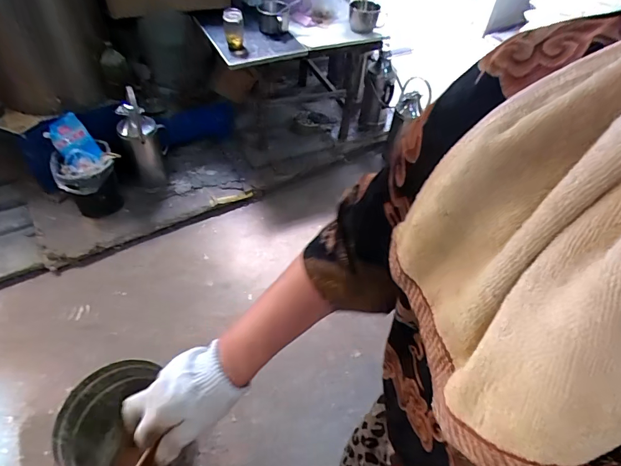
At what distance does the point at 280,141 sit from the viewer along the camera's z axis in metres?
1.747

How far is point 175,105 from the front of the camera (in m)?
1.653

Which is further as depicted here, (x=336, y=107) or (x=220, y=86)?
(x=336, y=107)

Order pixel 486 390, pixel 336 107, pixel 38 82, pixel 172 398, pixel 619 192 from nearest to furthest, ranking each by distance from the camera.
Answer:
pixel 619 192, pixel 486 390, pixel 172 398, pixel 38 82, pixel 336 107

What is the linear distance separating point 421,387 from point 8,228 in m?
1.896

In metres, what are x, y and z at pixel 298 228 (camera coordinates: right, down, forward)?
(-0.049, -0.017, 1.665)

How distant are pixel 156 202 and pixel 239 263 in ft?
1.430

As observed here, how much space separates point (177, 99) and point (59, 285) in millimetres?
846

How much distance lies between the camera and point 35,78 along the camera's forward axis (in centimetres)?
143.8

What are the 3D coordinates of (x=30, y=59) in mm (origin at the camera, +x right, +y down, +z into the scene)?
(-979, -605, 1402)

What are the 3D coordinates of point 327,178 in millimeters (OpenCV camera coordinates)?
(78, -242, 1782)

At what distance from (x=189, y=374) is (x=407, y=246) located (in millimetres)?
308

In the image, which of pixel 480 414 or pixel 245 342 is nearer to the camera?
pixel 480 414

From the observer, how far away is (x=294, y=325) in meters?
0.453

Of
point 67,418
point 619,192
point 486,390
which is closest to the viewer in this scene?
point 619,192

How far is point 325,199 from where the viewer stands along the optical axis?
174.3 centimetres

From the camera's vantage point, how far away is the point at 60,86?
4.772 feet

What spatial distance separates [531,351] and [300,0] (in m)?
1.648

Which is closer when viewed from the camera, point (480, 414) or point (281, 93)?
point (480, 414)

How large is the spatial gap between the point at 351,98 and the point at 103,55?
1.071m

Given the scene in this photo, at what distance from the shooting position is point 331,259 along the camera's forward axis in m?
0.442

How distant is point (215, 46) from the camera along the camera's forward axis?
1413 mm

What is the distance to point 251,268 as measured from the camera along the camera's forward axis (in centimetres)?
151.0
